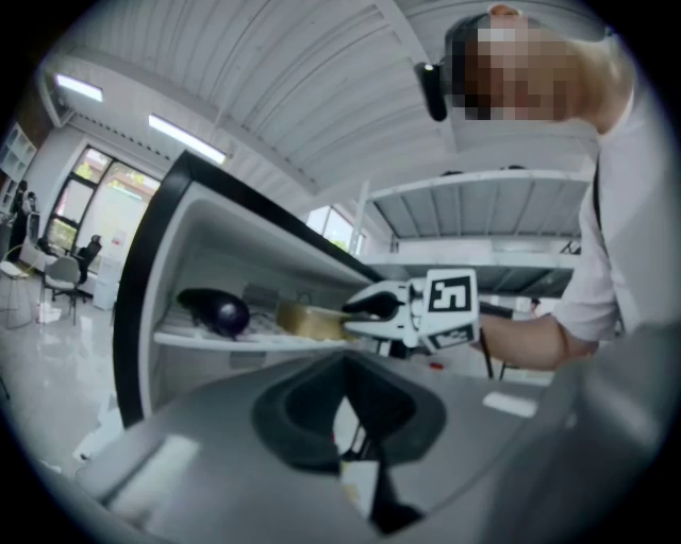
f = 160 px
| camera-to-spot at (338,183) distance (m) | 2.17 |
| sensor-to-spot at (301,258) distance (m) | 0.22 |
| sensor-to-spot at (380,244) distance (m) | 5.46 |
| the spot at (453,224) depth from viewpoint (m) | 0.98 |
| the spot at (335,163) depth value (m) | 1.91 |
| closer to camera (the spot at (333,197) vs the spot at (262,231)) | spot at (262,231) |
